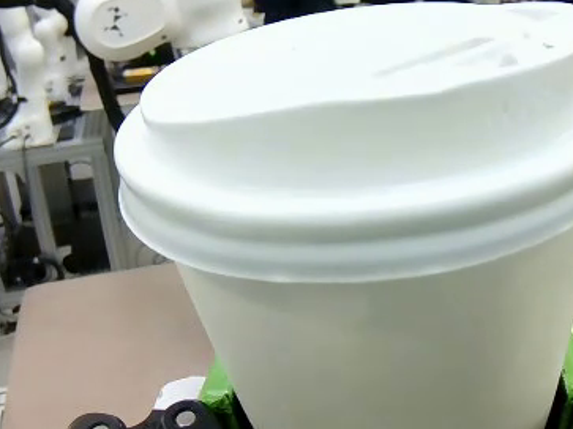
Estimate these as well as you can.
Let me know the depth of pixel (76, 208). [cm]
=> That's 267 cm.
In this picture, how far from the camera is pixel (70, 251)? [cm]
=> Depth: 241 cm.
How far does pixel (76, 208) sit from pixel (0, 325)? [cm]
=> roughly 68 cm
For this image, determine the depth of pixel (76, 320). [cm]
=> It's roughly 83 cm from the lens.
